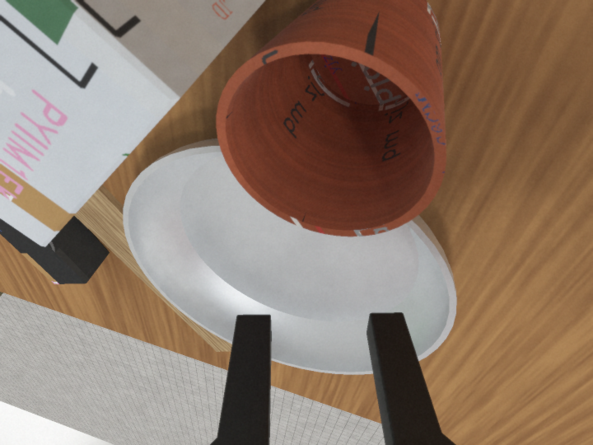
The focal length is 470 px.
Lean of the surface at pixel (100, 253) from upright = 0 deg
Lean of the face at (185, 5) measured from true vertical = 0 deg
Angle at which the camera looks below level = 41 deg
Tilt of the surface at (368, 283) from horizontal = 0 deg
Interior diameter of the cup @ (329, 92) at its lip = 0.047 m
